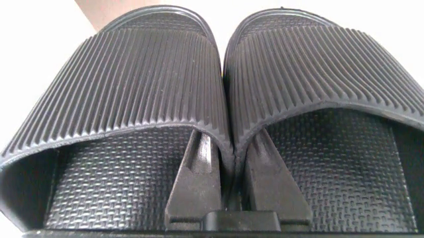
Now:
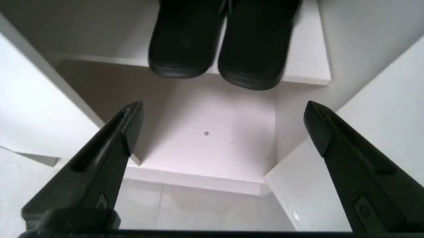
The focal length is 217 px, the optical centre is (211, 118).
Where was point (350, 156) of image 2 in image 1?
on the gripper
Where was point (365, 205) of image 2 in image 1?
on the gripper
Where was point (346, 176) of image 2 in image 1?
on the gripper
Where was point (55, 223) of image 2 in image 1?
on the gripper
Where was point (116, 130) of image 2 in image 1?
on the gripper
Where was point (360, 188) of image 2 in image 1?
on the gripper
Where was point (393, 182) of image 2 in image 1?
on the gripper
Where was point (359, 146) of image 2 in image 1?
on the gripper
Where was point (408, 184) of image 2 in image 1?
on the gripper
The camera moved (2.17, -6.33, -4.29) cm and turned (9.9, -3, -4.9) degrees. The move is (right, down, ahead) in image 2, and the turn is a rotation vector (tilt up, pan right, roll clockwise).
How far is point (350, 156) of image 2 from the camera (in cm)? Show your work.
Same point in image 1: it moves with the camera, so can't triangulate
Depth ~ 8.5 cm
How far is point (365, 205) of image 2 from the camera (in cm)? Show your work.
Same point in image 1: it moves with the camera, so can't triangulate
Depth ~ 7.7 cm
